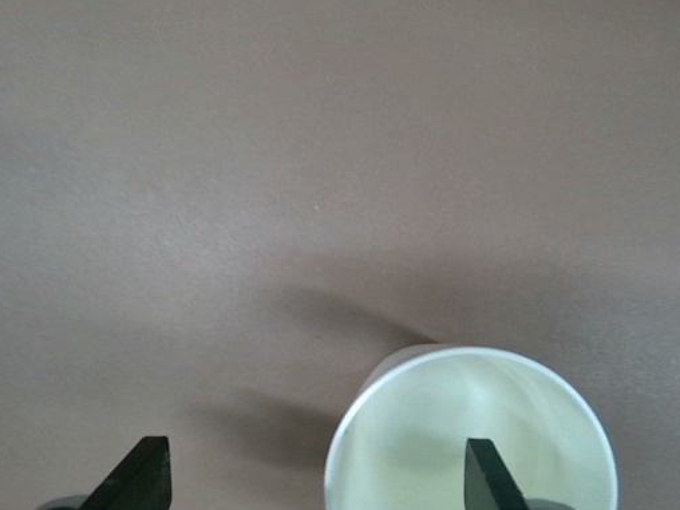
From where this photo was taken, how far away is the spot at (321, 252)? No need to be exact.

22 cm.

What's the depth to the spot at (8, 506)? No need to be exact.

22 cm.

The spot at (578, 447) and the spot at (10, 127): which of them is farther from the lens?

The spot at (10, 127).

Is it the case that the spot at (483, 487) is closer to the camera than the spot at (636, 82)? Write 1 for yes and 0 for no.

1

Is the spot at (189, 479) at less than 9 cm from the camera? Write 1 for yes and 0 for no.

0

